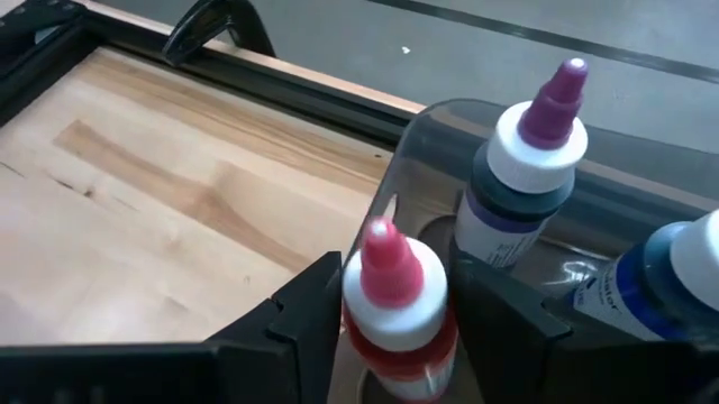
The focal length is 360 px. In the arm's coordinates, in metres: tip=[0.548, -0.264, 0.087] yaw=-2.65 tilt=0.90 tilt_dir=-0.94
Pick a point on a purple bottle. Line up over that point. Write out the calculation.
Purple bottle: pixel (522, 184)
Going straight down, the gripper lands at: (400, 265)
Offset right in the image ≈ 0.040 m
Offset up in the image ≈ 0.023 m
Image right, in the arm's axes = (cos(yaw), sin(yaw)) = (cos(-2.65), sin(-2.65)) = (-0.882, -0.472)
Image up, in the arm's axes = (-sin(yaw), cos(yaw)) = (0.472, -0.882)
Move = offset right * image right + offset up * image up = 0.040 * (-0.882, -0.472) + 0.023 * (0.472, -0.882) = (-0.024, -0.039) m
New position = tip + move = (0.548, -0.264) + (-0.024, -0.039) = (0.524, -0.303) m
Length of the move = sqrt((-0.024)^2 + (-0.039)^2) = 0.046 m
Lined up to begin with (within 0.02 m)? 0.046 >= 0.02, so no
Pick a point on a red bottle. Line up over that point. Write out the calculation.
Red bottle: pixel (396, 303)
Going straight down, the gripper lands at: (400, 265)
Offset right in the image ≈ 0.000 m
Offset up in the image ≈ -0.016 m
Image right, in the arm's axes = (cos(yaw), sin(yaw)) = (cos(-2.65), sin(-2.65)) = (-0.882, -0.472)
Image up, in the arm's axes = (-sin(yaw), cos(yaw)) = (0.472, -0.882)
Move = offset right * image right + offset up * image up = 0.000 * (-0.882, -0.472) + (-0.016) * (0.472, -0.882) = (-0.008, 0.014) m
New position = tip + move = (0.548, -0.264) + (-0.008, 0.014) = (0.540, -0.250) m
Length of the move = sqrt((-0.008)^2 + 0.014^2) = 0.016 m
Lined up to begin with (within 0.02 m)? 0.016 < 0.02, so yes
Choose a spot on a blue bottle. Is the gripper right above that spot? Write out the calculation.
Blue bottle: pixel (663, 279)
Going straight down, the gripper lands at: (400, 265)
Offset right in the image ≈ 0.075 m
Offset up in the image ≈ -0.006 m
Image right, in the arm's axes = (cos(yaw), sin(yaw)) = (cos(-2.65), sin(-2.65)) = (-0.882, -0.472)
Image up, in the arm's axes = (-sin(yaw), cos(yaw)) = (0.472, -0.882)
Move = offset right * image right + offset up * image up = 0.075 * (-0.882, -0.472) + (-0.006) * (0.472, -0.882) = (-0.069, -0.030) m
New position = tip + move = (0.548, -0.264) + (-0.069, -0.030) = (0.479, -0.294) m
Length of the move = sqrt((-0.069)^2 + (-0.030)^2) = 0.075 m
Lined up (within 0.02 m)? 0.075 >= 0.02, so no
